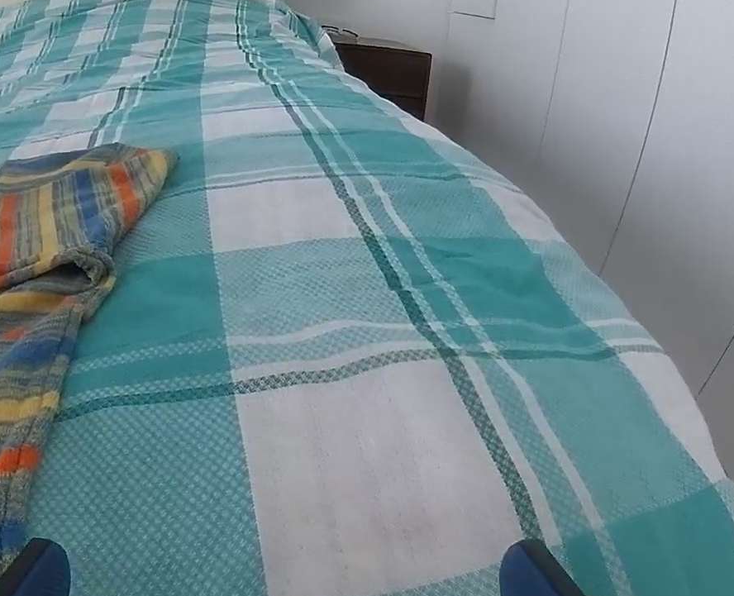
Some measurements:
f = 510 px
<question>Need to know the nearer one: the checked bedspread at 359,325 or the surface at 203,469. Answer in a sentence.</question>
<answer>Of the two, the checked bedspread at 359,325 and the surface at 203,469, the one nearest the camera is the surface at 203,469.</answer>
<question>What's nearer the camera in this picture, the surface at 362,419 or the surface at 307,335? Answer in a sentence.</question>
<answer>Weighing the surface at 362,419 against the surface at 307,335 for camera distance, the nearer is the surface at 362,419.</answer>
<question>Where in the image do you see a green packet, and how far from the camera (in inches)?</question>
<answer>I don't see a green packet.</answer>
